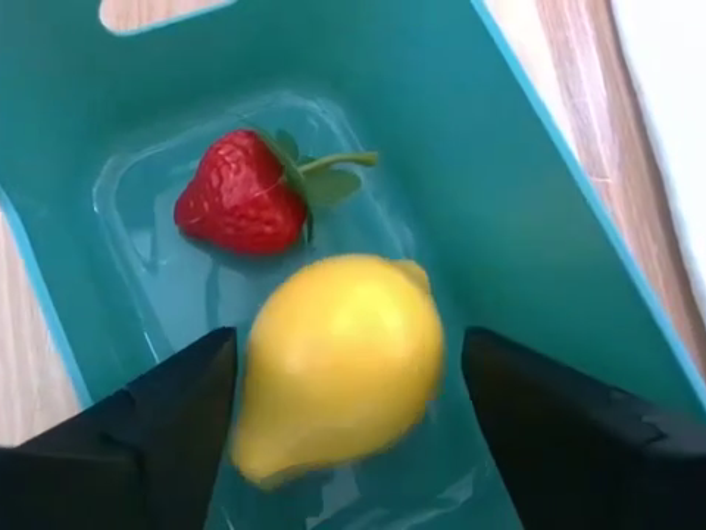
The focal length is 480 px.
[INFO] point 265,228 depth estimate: 0.117 m
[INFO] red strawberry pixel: 241,193
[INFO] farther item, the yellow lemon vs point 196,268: point 196,268
